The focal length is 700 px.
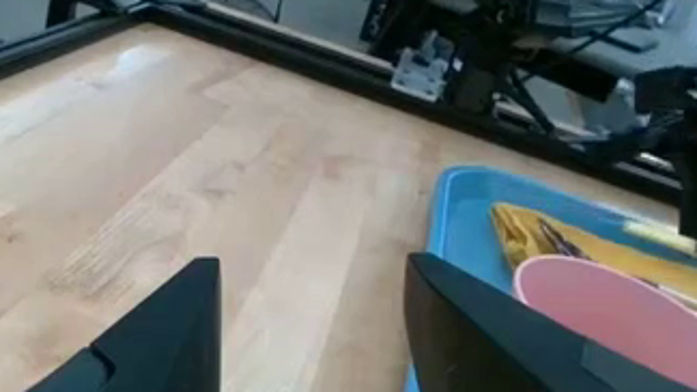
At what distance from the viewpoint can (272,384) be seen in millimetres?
331

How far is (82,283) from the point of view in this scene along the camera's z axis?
0.344 metres

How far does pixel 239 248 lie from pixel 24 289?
0.134 metres

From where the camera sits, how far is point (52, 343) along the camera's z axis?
0.990 ft

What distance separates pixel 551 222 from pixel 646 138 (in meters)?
0.125

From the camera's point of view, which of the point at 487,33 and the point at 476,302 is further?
the point at 487,33

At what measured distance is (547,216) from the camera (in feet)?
1.948

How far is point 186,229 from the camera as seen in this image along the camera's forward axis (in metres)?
0.418

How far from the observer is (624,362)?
75mm

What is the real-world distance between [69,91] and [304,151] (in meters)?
0.196

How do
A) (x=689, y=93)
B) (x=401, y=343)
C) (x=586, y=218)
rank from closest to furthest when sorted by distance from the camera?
(x=401, y=343)
(x=689, y=93)
(x=586, y=218)

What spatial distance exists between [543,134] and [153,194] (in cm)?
47.7

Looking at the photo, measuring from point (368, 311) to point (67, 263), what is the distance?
171mm

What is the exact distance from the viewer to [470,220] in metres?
0.558

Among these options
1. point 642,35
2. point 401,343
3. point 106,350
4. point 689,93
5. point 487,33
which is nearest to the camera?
point 106,350

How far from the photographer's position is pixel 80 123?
48.8cm

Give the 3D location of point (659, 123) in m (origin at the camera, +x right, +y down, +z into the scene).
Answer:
(0.253, -0.061, 0.615)

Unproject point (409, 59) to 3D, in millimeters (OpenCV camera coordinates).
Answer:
(68, -159, 821)

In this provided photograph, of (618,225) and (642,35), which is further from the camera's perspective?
(642,35)

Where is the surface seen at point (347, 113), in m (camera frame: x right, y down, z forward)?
(-0.004, -0.083, 0.696)

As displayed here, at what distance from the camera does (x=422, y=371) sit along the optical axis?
0.331ft

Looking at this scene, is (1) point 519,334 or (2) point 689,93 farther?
(2) point 689,93

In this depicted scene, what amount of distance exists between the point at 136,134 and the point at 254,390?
0.252m
